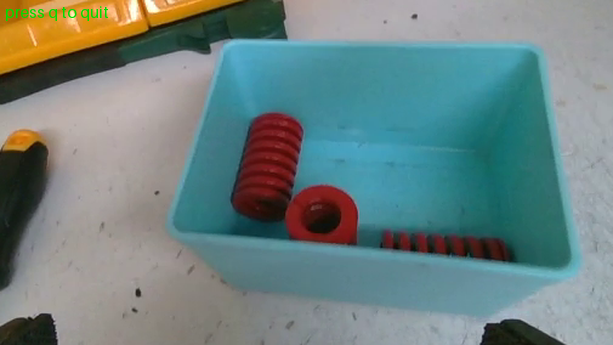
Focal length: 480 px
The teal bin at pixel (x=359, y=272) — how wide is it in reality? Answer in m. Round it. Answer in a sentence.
The real width of the teal bin at pixel (x=359, y=272) is roughly 0.14 m.
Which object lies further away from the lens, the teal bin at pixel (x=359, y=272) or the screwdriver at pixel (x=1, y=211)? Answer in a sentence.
Looking at the teal bin at pixel (x=359, y=272) and the screwdriver at pixel (x=1, y=211), the one further back is the screwdriver.
